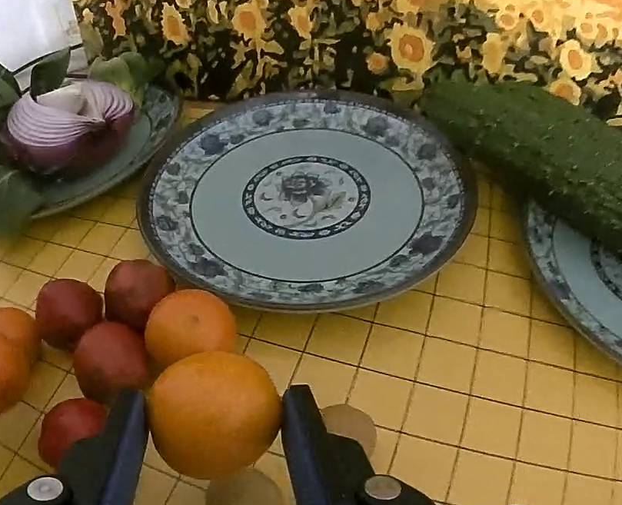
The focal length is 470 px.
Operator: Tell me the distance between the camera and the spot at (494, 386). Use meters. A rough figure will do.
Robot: 0.18
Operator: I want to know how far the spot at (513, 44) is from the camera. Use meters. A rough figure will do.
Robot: 0.25
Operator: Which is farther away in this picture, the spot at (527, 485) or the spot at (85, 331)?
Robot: spot at (85, 331)
